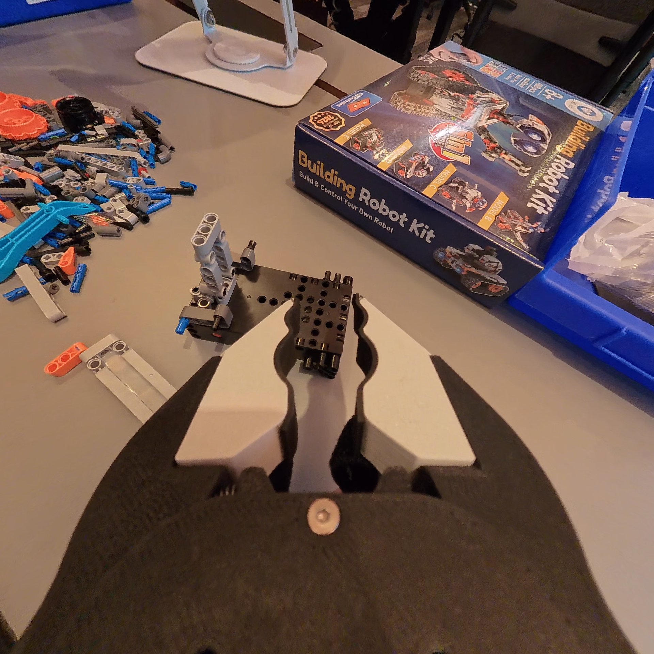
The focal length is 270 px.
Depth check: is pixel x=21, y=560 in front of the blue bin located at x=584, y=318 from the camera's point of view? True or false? true
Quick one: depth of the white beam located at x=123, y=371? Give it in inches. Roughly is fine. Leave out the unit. 7
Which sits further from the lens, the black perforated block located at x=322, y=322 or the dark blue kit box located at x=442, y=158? dark blue kit box
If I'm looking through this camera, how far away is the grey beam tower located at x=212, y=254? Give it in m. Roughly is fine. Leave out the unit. 0.15
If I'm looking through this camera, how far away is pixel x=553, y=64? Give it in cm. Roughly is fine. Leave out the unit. 87
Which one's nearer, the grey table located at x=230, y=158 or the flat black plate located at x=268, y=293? flat black plate
